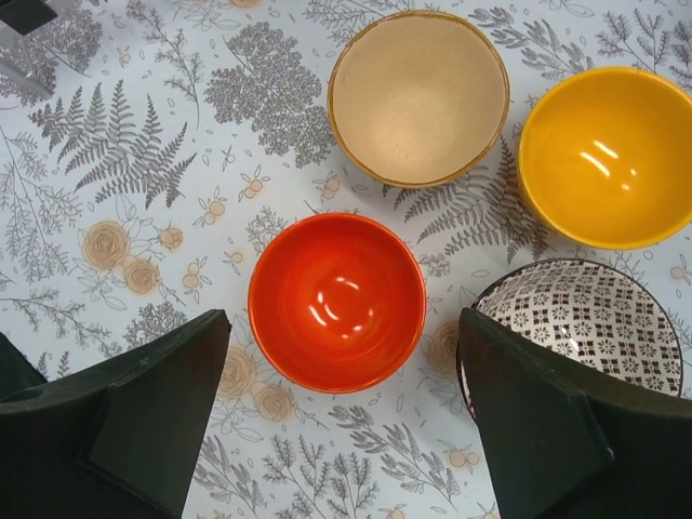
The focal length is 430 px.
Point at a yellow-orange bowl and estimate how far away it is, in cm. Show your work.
Pixel: (607, 143)
Endpoints: (604, 68), (604, 248)
Apparent size = 248 - 68 = 180 px
Physical size ≈ 10.9 cm
Depth = focal length · physical size / apparent size = 430 · 10.9 / 180 = 26.0 cm
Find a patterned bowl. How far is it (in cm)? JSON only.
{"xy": [580, 308], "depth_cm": 26.3}
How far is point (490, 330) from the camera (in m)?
0.119
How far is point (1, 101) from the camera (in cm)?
36.6
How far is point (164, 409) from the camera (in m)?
0.098
